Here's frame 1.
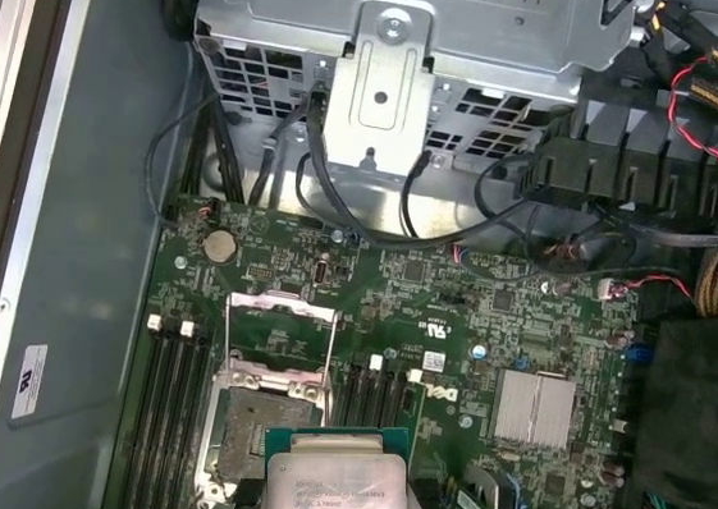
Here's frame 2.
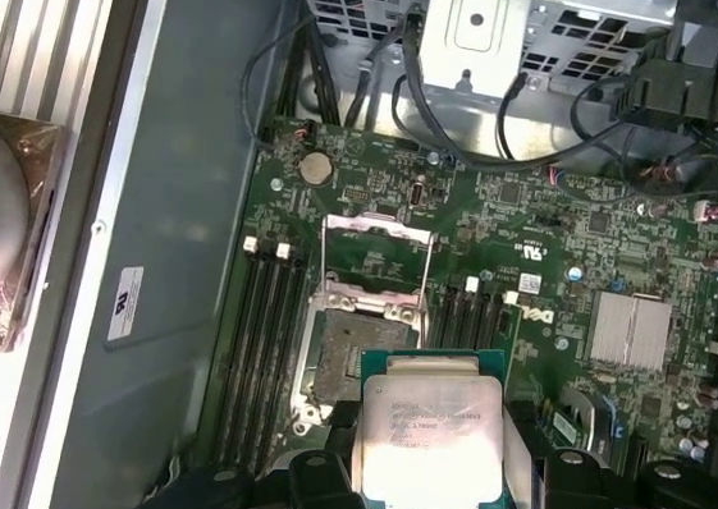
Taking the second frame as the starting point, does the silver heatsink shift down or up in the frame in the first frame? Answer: Down.
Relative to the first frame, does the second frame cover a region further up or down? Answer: Down.
